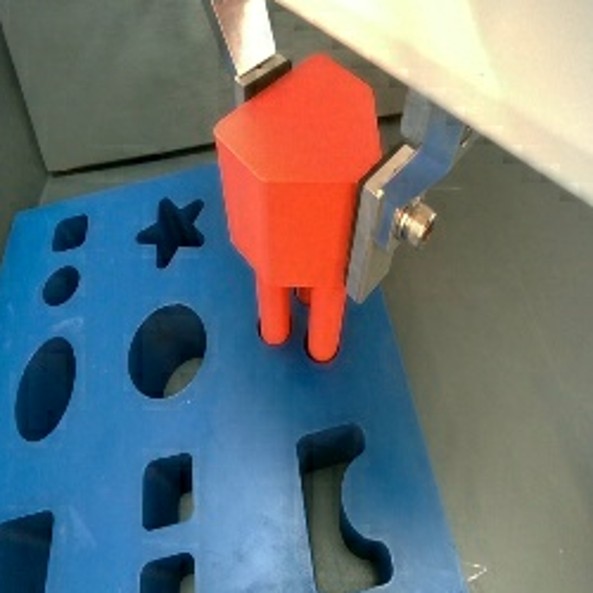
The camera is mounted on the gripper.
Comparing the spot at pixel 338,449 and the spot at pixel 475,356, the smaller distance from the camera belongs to the spot at pixel 338,449.
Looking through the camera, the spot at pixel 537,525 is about 195 millimeters away.
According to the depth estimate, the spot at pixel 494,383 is 230 millimeters from the camera.
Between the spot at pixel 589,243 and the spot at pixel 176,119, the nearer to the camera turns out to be the spot at pixel 589,243.
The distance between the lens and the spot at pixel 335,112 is 129 millimeters.
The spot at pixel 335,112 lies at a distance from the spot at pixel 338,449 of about 121 millimeters.
